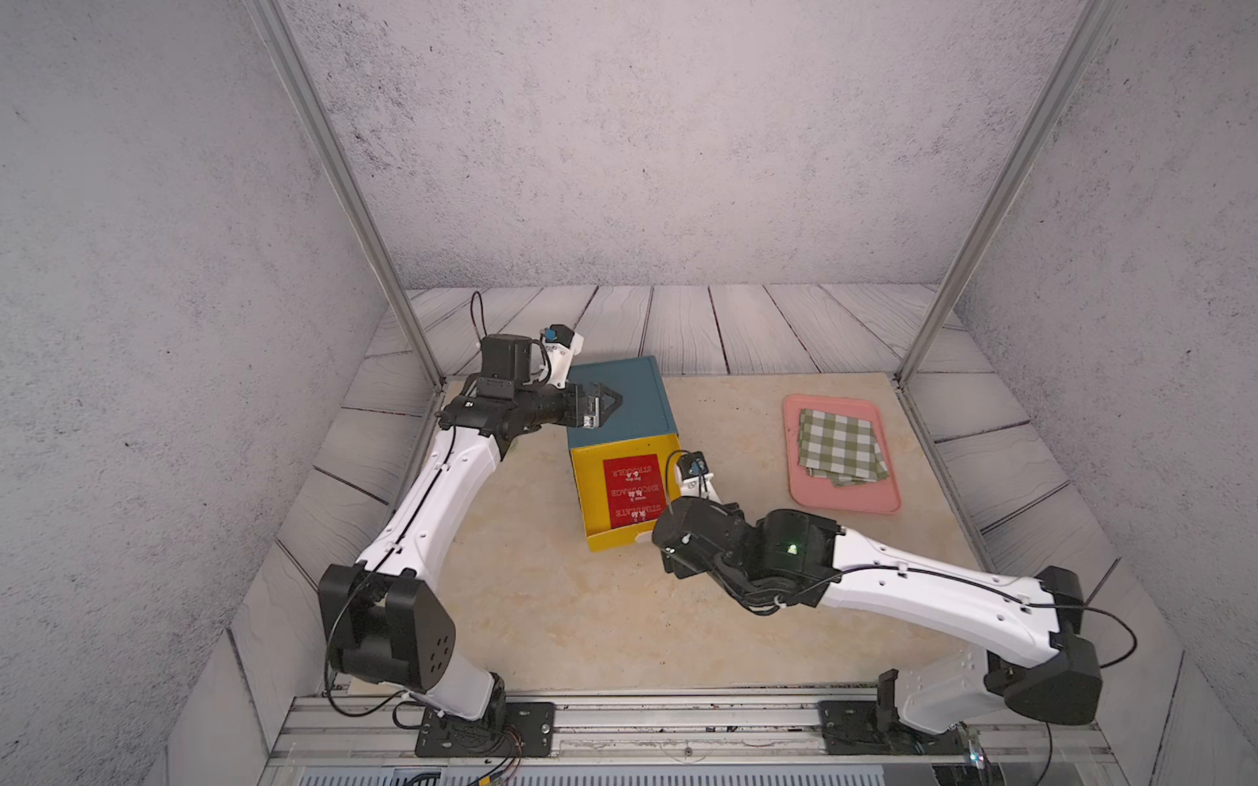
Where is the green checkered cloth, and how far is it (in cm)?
(840, 449), 107.5 cm
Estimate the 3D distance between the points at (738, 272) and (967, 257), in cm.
45.4
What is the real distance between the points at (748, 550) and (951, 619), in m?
0.177
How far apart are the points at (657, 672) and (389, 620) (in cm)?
51.6
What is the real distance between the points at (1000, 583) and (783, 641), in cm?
47.6
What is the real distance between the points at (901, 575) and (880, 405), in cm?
82.6
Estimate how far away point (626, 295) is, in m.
1.104
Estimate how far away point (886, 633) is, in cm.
83.6
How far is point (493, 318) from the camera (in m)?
1.144
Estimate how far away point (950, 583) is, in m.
0.428
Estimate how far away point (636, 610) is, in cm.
87.0
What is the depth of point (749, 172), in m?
0.900
